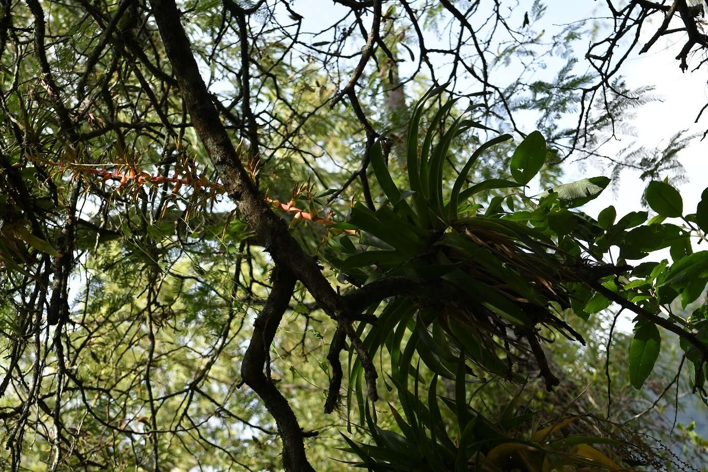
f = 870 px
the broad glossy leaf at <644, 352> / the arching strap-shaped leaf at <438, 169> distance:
0.7 m
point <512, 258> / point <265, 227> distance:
0.6 m
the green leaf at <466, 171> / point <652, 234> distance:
0.5 m
